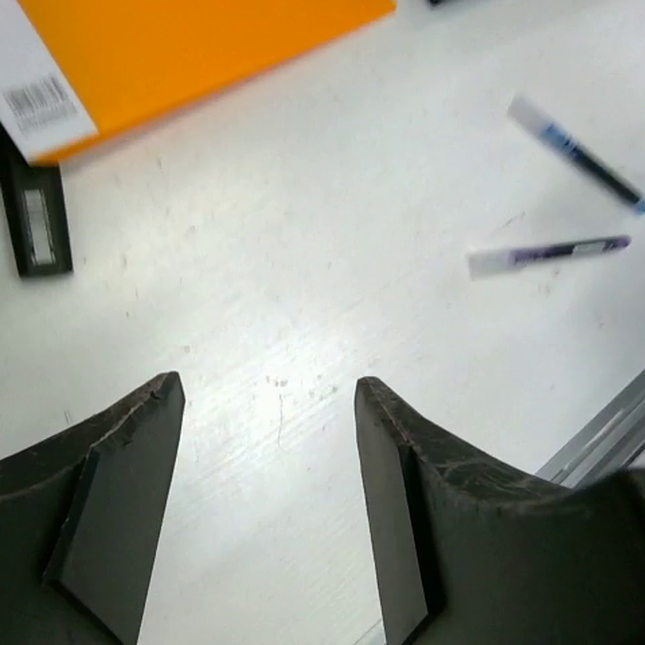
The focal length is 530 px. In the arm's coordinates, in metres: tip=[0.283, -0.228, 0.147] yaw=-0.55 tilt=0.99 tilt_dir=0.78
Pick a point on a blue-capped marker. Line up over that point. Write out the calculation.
Blue-capped marker: at (524, 113)
Where the gripper would land: (191, 375)
Error right in the image: about 0.217 m
Error up in the image: about 0.172 m
Image right, in the arm's axes = (cos(yaw), sin(yaw)) = (cos(-0.55), sin(-0.55)) = (0.853, -0.523)
Image up, in the arm's axes = (-sin(yaw), cos(yaw)) = (0.523, 0.853)
Move = error right * image right + error up * image up = 0.217 * (0.853, -0.523) + 0.172 * (0.523, 0.853) = (0.275, 0.033) m
New position = tip + move = (0.283, -0.228) + (0.275, 0.033) = (0.558, -0.195) m
Length of the move = sqrt(0.275^2 + 0.033^2) = 0.277 m
Lined up to begin with (within 0.02 m)? 0.277 >= 0.02, so no
